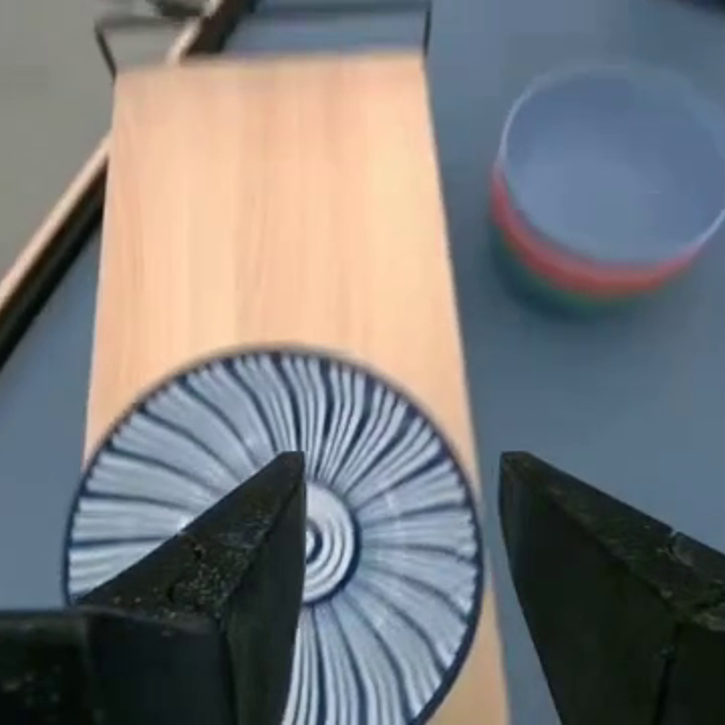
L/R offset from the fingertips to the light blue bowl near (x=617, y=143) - 0.186 meters to the right
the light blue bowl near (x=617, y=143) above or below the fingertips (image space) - above
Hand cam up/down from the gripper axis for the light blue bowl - up
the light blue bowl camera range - 0.469 meters
